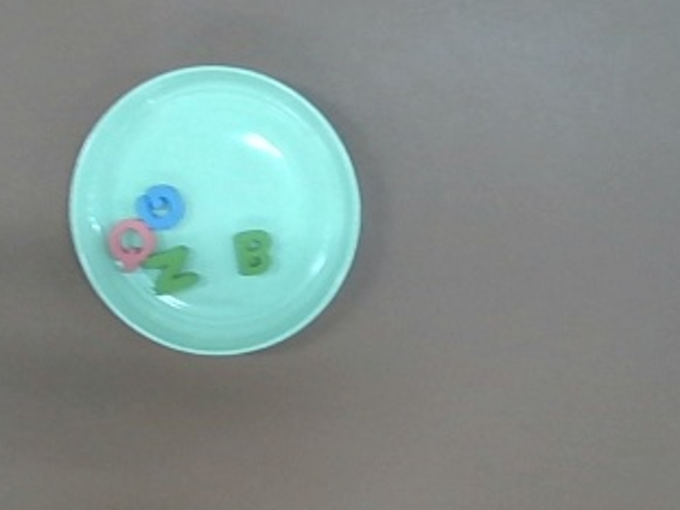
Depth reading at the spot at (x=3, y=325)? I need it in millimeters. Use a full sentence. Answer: The spot at (x=3, y=325) has a depth from the camera of 616 millimetres.
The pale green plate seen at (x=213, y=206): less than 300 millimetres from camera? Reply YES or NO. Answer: NO.
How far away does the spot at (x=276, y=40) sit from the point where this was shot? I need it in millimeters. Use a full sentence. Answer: From the lens, the spot at (x=276, y=40) is about 589 millimetres away.
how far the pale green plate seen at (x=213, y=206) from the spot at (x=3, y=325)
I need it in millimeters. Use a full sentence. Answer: Going straight from the pale green plate seen at (x=213, y=206) to the spot at (x=3, y=325) covers 182 millimetres.
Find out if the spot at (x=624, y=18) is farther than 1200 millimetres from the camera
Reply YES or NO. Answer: NO.
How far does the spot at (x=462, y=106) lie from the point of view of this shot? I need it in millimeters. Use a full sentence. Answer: From where the picture was taken, the spot at (x=462, y=106) is about 595 millimetres away.
